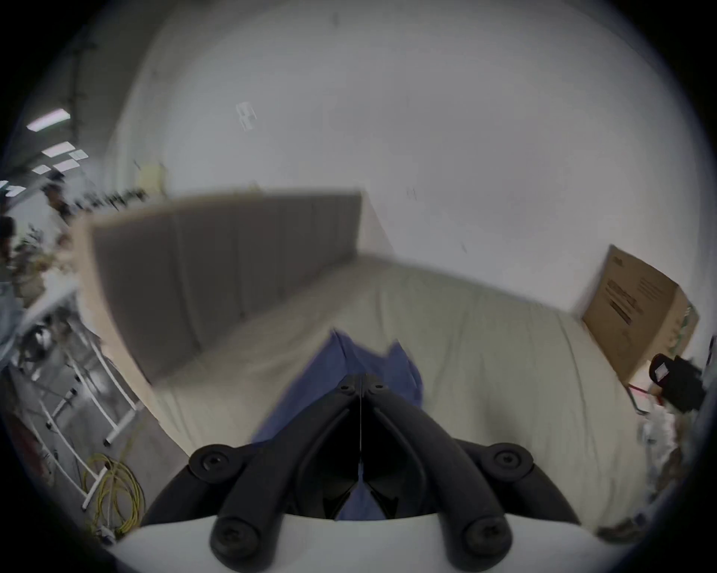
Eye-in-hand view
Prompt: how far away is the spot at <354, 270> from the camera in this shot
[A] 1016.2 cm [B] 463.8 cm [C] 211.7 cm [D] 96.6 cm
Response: [D] 96.6 cm

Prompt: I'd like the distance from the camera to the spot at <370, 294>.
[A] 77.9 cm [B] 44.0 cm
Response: [A] 77.9 cm

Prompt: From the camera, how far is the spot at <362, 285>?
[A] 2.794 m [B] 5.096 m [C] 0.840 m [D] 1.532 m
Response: [C] 0.840 m

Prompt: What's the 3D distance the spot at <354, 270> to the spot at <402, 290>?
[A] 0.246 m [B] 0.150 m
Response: [A] 0.246 m

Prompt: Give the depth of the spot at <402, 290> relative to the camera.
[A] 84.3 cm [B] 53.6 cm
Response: [A] 84.3 cm

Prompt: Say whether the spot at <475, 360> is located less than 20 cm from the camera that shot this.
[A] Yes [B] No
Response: [B] No

